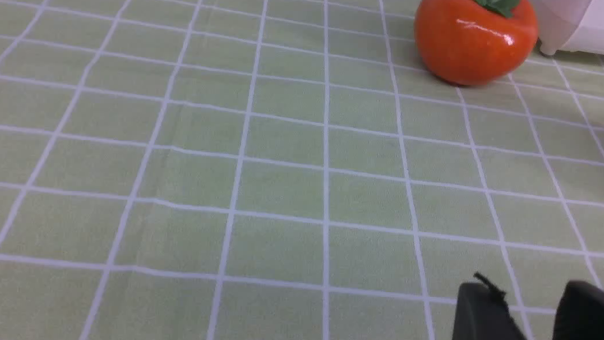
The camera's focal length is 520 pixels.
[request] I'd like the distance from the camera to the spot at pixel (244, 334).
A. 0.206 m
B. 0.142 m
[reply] A
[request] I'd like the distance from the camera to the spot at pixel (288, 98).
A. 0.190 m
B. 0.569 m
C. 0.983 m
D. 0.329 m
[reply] D
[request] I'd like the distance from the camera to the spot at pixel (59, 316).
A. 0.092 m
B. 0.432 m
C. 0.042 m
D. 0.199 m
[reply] D
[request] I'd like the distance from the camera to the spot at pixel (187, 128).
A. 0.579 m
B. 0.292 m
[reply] B
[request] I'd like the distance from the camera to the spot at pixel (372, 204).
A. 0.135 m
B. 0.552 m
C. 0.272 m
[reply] C
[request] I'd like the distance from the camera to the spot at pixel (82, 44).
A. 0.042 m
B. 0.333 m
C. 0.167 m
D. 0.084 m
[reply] B
